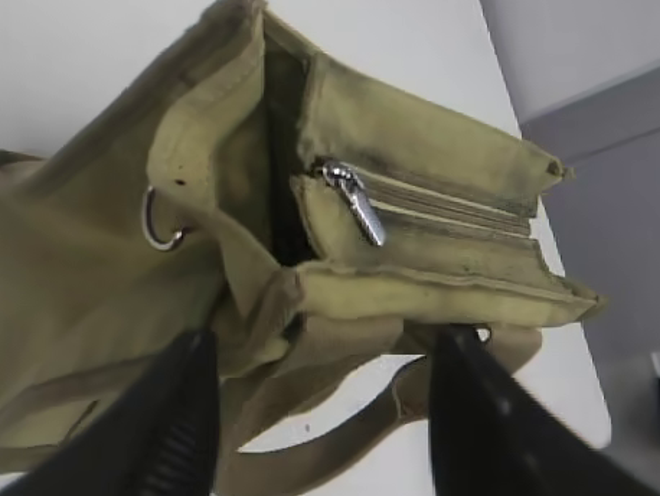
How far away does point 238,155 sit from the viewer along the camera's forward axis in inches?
8.16

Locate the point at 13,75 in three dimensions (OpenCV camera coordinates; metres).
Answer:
(-0.163, -0.089, 0.358)

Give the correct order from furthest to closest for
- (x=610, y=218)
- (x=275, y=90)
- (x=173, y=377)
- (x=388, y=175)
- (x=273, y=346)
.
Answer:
(x=610, y=218)
(x=388, y=175)
(x=275, y=90)
(x=273, y=346)
(x=173, y=377)

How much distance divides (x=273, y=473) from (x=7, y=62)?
24.3cm

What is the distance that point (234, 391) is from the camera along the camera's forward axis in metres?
0.205

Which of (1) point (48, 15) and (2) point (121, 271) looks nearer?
(2) point (121, 271)

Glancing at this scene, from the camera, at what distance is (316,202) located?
8.12 inches

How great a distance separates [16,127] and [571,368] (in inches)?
22.96

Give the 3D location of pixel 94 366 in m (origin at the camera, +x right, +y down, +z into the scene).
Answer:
(-0.076, 0.038, 0.231)

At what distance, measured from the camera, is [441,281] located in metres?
0.250

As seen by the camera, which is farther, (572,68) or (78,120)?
(572,68)

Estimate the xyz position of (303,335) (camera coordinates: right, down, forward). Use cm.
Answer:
(-0.7, 2.4, 19.9)

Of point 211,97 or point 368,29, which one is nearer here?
point 211,97

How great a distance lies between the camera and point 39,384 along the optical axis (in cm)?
24.8

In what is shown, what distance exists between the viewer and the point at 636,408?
3.980ft

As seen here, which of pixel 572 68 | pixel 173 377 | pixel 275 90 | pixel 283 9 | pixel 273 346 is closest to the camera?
pixel 173 377

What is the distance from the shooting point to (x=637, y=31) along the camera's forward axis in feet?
2.406

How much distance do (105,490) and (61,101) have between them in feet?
1.119

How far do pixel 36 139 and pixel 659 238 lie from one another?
1.042m

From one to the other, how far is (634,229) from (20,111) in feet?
3.433

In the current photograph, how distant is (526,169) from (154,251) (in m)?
0.174

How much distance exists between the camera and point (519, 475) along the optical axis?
0.264 ft

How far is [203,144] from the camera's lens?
0.643 ft
